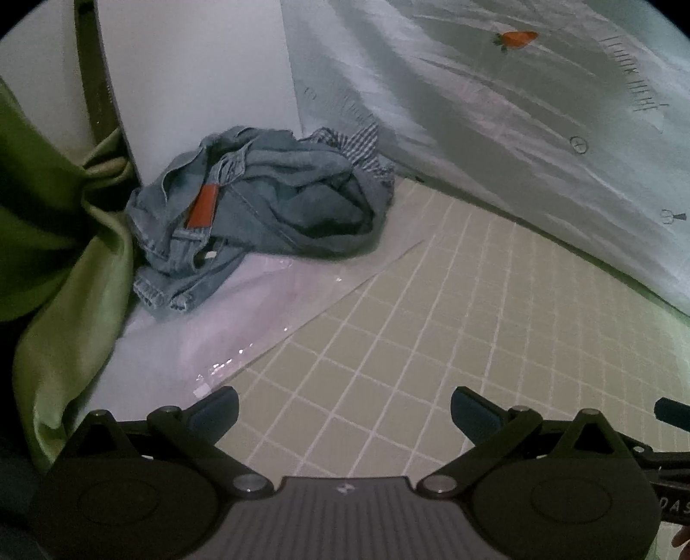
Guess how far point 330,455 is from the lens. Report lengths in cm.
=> 23.6 centimeters
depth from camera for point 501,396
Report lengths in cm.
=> 28.0 centimeters
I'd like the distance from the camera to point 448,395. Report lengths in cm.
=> 28.1 centimeters
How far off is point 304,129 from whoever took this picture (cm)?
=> 63.8 centimeters
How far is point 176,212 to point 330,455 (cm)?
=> 34.6 centimeters
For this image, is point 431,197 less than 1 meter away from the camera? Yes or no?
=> yes
